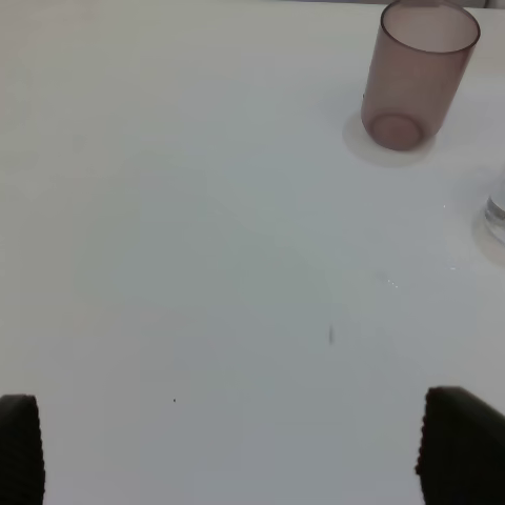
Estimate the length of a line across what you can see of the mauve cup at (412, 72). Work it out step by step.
Actual size ≈ 5.9 cm
Endpoints: (373, 55), (455, 91)
Size in the image = √((455 - 373)² + (91 - 55)²) = 90 px
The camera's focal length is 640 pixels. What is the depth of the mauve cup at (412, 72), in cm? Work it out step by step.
Depth = focal length · actual size / size in the image = 640 · 5.9 / 90 = 42.0 cm
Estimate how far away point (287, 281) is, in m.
0.393
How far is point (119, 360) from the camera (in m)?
0.357
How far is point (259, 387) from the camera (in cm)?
34.7
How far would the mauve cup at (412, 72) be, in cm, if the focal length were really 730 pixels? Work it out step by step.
Depth = focal length · actual size / size in the image = 730 · 5.9 / 90 = 47.9 cm
